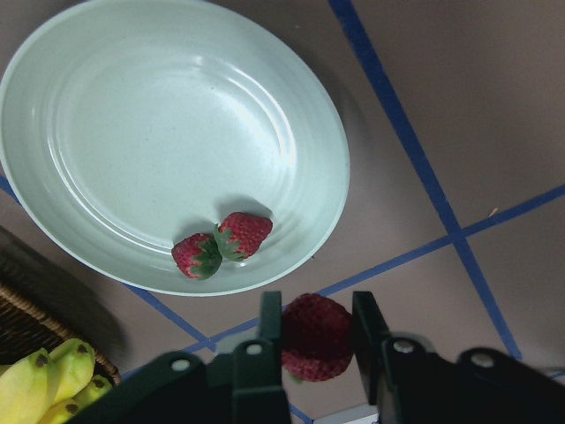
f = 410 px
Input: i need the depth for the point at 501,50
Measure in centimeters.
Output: 22.0
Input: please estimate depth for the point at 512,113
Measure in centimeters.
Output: 24.4
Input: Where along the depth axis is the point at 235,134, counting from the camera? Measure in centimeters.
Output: 24.3
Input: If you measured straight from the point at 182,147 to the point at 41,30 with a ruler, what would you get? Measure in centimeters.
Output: 8.9
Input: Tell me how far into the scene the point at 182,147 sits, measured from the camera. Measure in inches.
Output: 9.8
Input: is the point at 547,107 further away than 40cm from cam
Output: No.
